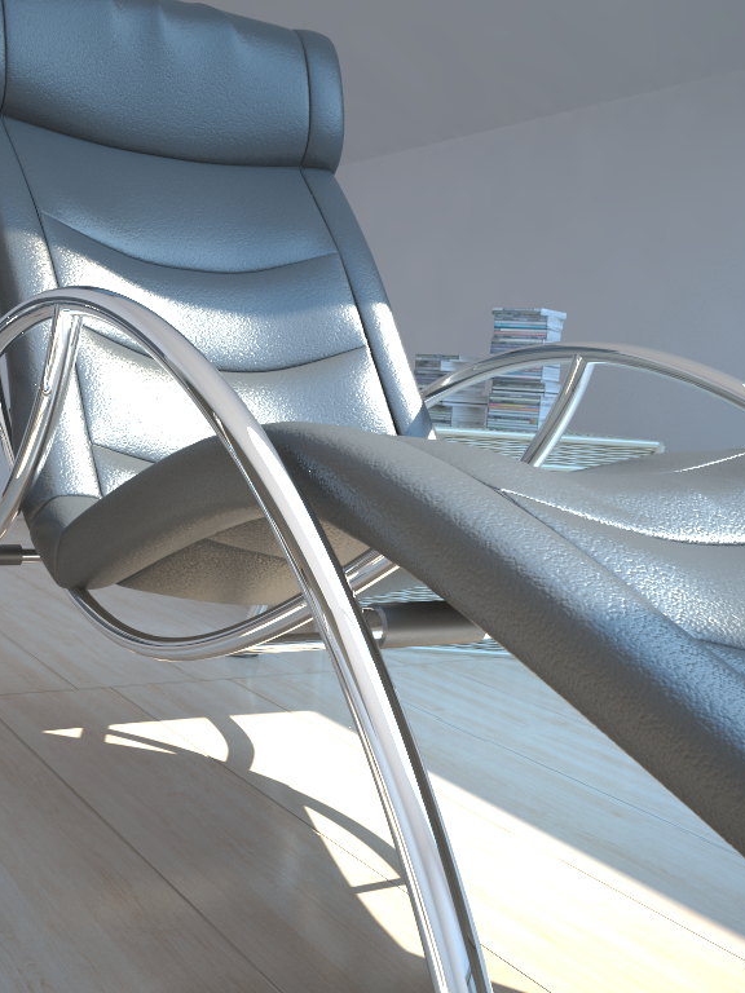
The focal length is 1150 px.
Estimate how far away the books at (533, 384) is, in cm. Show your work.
Edge pixels: (528, 307), (520, 432)
True size ≈ 30.2 cm
Size in the image = √((528 - 520)² + (432 - 307)²) = 125 px
Distance = focal length · true size / size in the image = 1150 · 30.2 / 125 = 277.8 cm
